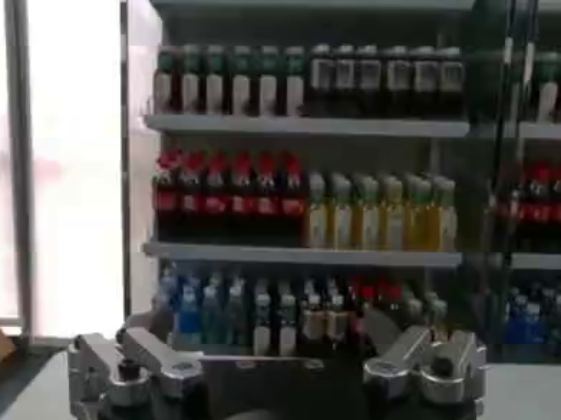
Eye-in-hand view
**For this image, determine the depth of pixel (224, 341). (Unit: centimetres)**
136.9 centimetres

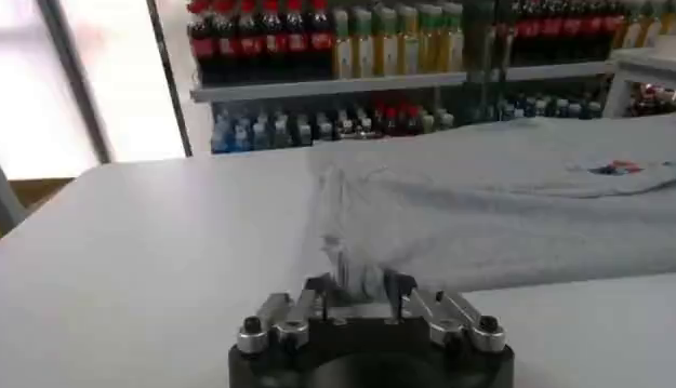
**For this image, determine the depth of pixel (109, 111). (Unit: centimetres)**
175.4 centimetres

